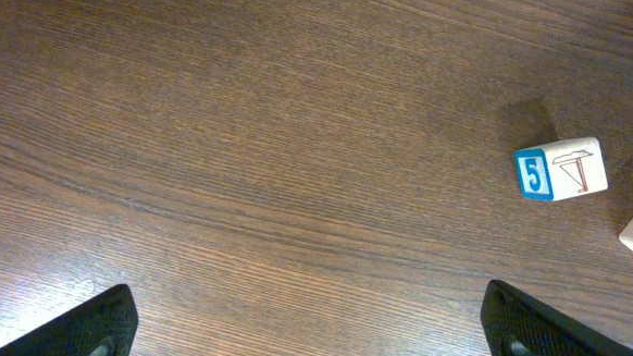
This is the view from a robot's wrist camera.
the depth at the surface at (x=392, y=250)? About 225 millimeters.
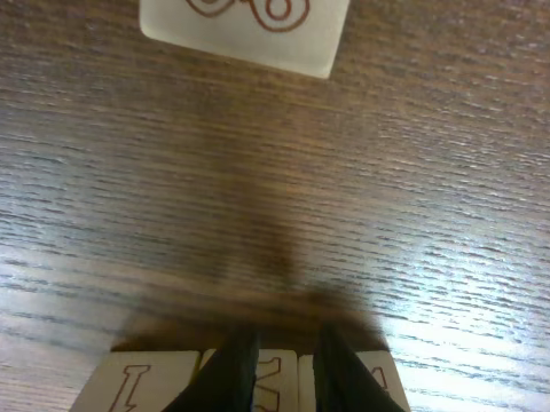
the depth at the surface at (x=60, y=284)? About 112 millimeters.
